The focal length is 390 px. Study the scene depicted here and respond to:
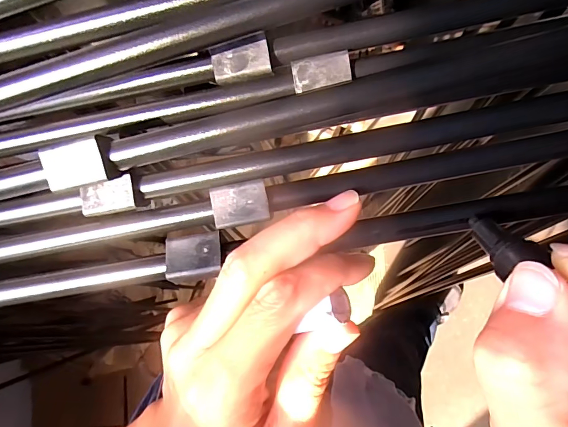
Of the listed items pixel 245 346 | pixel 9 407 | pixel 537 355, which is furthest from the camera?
pixel 9 407

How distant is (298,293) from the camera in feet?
0.410

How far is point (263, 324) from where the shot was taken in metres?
0.124

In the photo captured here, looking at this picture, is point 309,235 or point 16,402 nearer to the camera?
point 309,235

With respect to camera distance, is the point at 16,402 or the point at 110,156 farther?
the point at 16,402

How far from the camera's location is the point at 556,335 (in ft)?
0.278

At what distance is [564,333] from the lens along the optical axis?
0.278 feet

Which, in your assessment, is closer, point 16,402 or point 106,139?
point 106,139

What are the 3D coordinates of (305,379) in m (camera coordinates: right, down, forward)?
(0.008, 0.060, 0.140)

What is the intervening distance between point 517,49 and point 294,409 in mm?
143

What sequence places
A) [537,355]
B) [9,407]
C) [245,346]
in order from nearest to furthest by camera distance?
[537,355] → [245,346] → [9,407]

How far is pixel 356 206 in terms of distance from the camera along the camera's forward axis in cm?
13.4

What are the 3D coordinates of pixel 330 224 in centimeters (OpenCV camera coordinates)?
(1.6, 0.4, 13.0)

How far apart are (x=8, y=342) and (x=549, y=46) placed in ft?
4.446

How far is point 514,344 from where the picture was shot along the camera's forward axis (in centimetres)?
8.6

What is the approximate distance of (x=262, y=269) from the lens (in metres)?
0.125

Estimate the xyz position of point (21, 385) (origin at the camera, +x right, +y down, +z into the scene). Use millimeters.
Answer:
(-690, 453, 1018)

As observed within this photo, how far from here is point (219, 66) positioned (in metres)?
0.137

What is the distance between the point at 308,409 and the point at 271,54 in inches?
5.04

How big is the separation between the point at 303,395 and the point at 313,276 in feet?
0.153

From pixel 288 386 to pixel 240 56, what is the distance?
0.119 meters

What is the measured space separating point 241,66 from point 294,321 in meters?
0.090

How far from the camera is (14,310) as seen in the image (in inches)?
42.97
